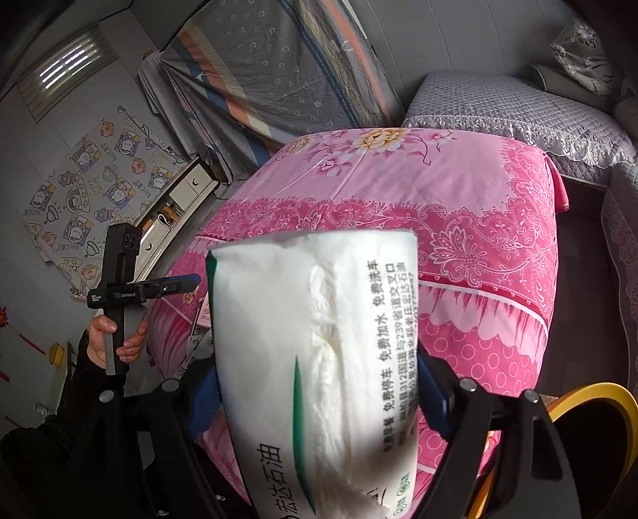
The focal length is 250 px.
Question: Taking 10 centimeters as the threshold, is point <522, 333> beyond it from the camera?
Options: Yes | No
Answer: Yes

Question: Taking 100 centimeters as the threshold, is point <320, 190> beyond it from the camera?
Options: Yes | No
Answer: No

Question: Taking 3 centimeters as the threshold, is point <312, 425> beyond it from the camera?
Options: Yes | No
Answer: Yes

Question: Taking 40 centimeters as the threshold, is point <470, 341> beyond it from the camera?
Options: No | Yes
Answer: No

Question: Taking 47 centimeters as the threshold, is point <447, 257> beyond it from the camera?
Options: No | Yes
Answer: No

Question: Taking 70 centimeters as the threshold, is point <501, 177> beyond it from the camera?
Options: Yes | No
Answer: No

